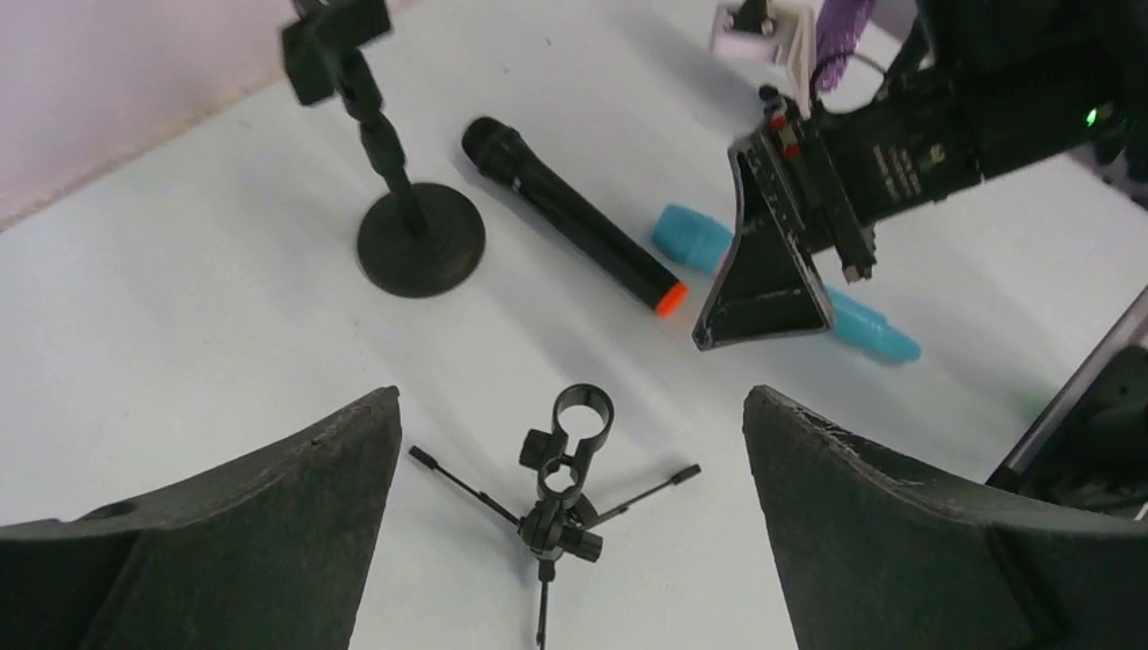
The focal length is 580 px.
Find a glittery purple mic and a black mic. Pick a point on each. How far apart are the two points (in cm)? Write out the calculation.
Glittery purple mic: at (842, 30), depth ≈ 45.6 cm
Black mic: at (500, 155), depth ≈ 50.2 cm
Difference across the image ≈ 28.9 cm
Depth difference = 50.2 - 45.6 = 4.6 cm
Distance = sqrt(difference across the image^2 + depth difference^2) = sqrt(28.9^2 + 4.6^2) = 29.3 cm
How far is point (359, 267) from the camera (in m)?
0.501
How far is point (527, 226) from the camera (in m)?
0.521
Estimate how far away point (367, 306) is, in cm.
48.7
